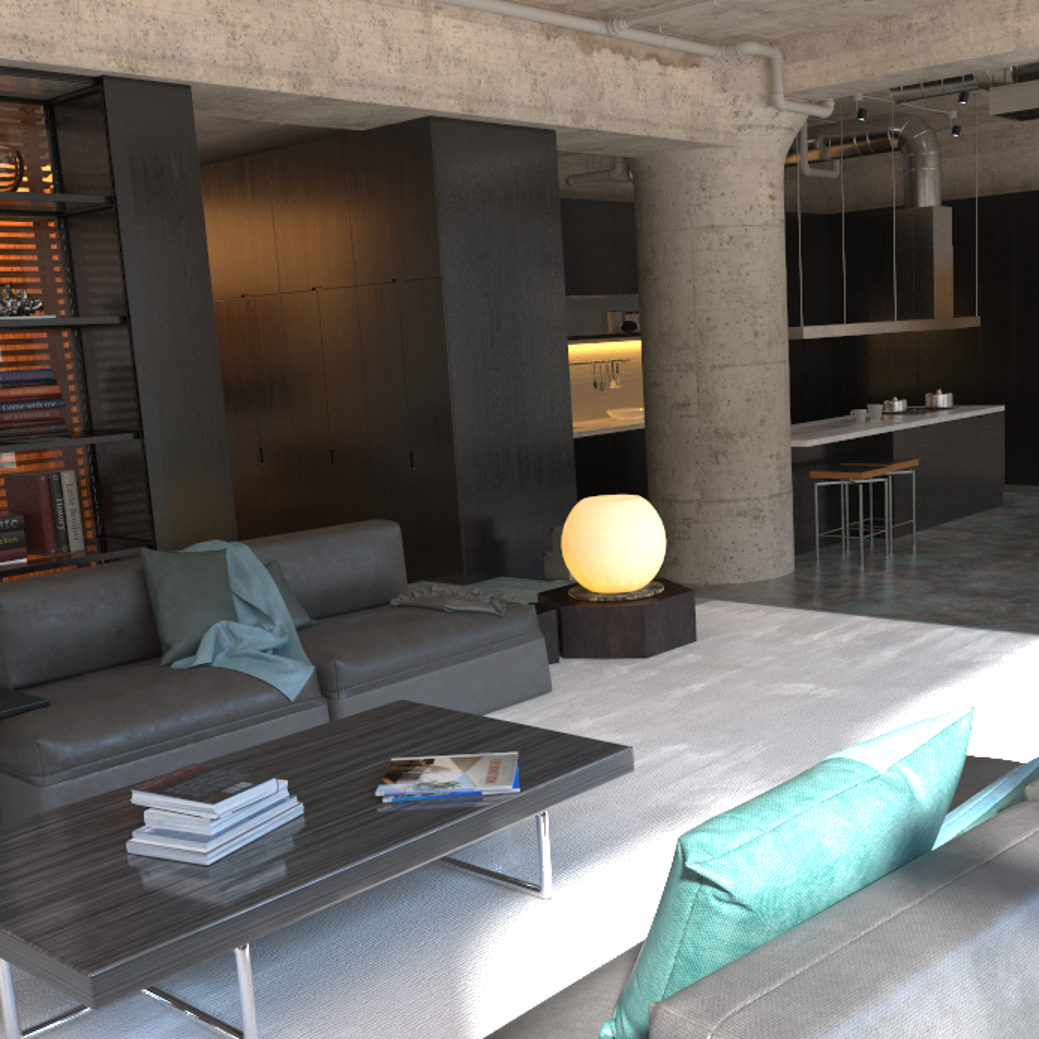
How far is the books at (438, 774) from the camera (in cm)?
322.7
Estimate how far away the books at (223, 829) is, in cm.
296.2
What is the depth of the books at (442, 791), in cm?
322.4
